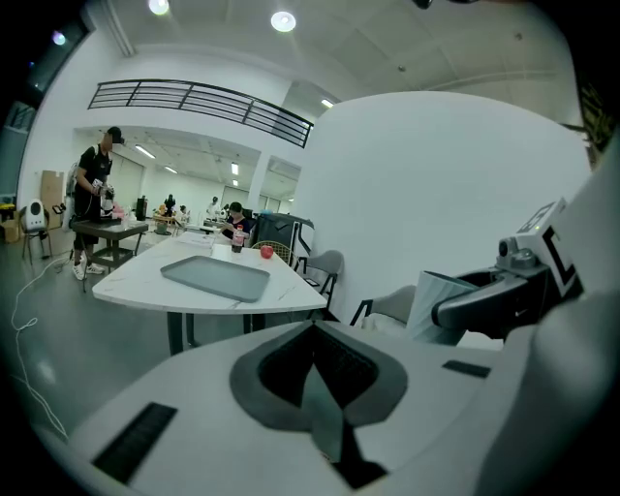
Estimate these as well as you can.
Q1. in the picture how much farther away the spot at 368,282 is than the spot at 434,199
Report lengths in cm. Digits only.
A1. 41.9

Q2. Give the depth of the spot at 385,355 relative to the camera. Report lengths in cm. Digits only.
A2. 5.5

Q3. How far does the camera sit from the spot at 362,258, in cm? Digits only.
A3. 137.7

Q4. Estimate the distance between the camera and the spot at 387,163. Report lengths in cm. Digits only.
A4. 123.1

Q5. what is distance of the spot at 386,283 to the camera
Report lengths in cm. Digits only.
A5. 112.4

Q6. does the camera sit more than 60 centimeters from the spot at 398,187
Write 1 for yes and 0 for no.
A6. 1

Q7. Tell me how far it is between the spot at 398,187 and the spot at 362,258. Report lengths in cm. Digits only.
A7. 73.5

